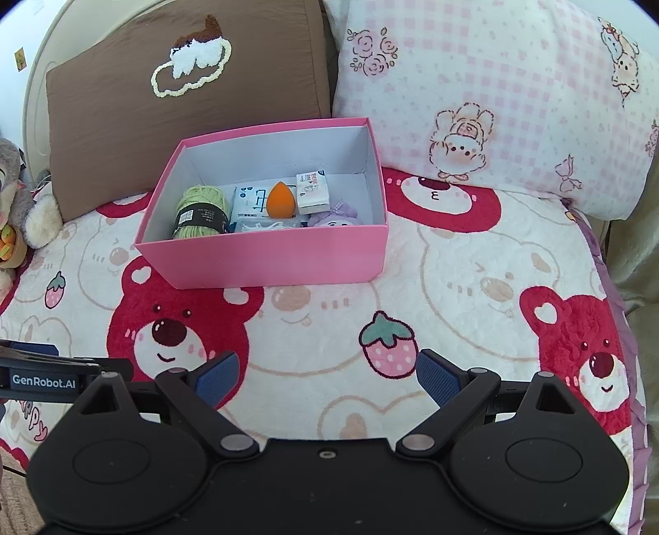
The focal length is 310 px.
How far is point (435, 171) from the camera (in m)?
0.450
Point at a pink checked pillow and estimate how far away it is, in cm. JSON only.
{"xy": [494, 94], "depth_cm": 33.5}
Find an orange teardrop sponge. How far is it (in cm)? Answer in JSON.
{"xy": [281, 200], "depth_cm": 39.8}
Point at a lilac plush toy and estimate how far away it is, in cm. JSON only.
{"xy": [336, 215], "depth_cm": 39.1}
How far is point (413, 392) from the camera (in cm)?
30.3
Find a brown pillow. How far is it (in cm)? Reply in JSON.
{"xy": [185, 82], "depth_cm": 35.5}
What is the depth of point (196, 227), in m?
0.353
